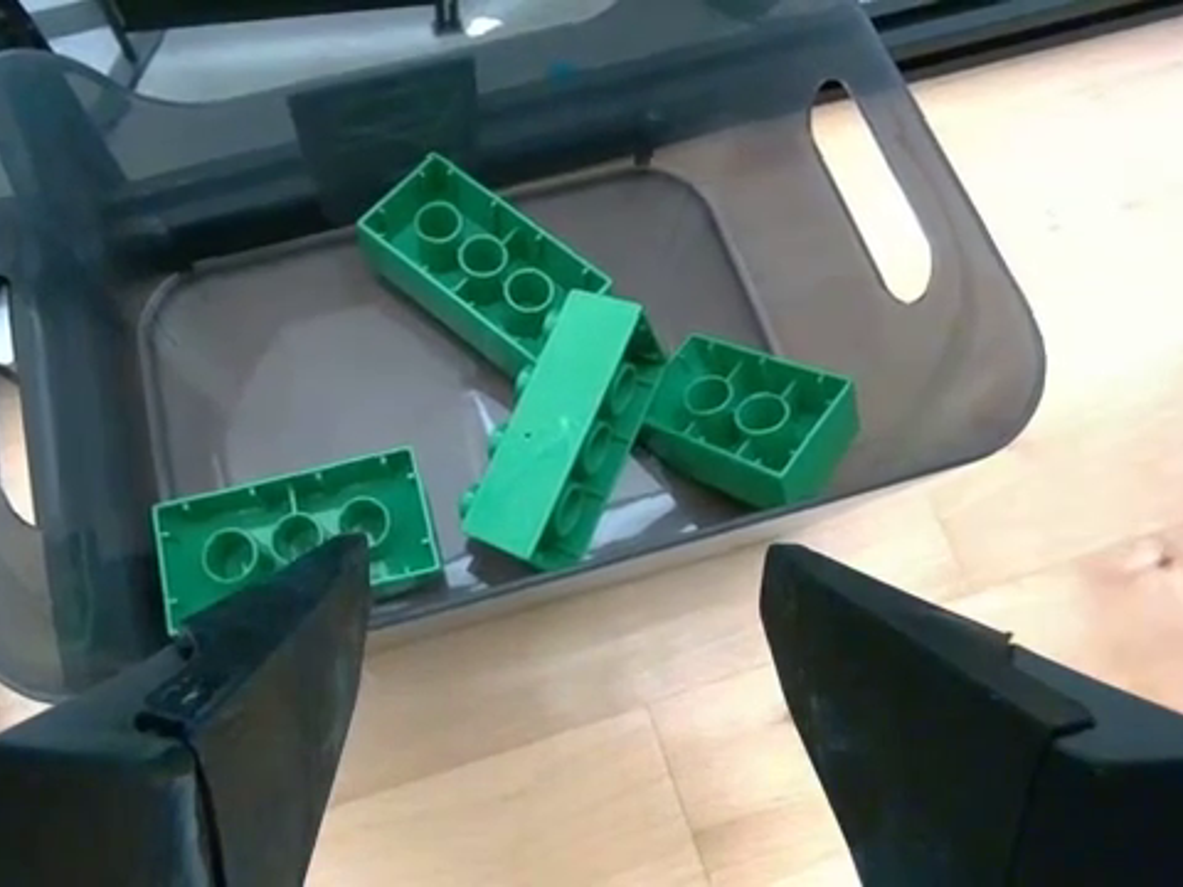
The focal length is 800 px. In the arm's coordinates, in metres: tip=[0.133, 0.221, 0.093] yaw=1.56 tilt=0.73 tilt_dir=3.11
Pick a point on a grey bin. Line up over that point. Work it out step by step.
Grey bin: at (50, 200)
Going straight down, the gripper lands at: (534, 677)
Error right in the picture ≈ -0.119 m
Error up in the picture ≈ 0.108 m
Picture right, in the arm's axes = (cos(yaw), sin(yaw)) = (cos(1.56), sin(1.56)) = (0.011, 1.000)
Picture up, in the arm's axes = (-sin(yaw), cos(yaw)) = (-1.000, 0.011)
Move = error right × picture right + error up × picture up = -0.119 × (0.011, 1.000) + 0.108 × (-1.000, 0.011) = (-0.109, -0.118) m
New position = tip + move = (0.133, 0.221) + (-0.109, -0.118) = (0.024, 0.103) m
Length of the move = √((-0.109)² + (-0.118)²) = 0.161 m
Lined up to begin with (within 0.02 m)? 0.161 ≥ 0.02, so no
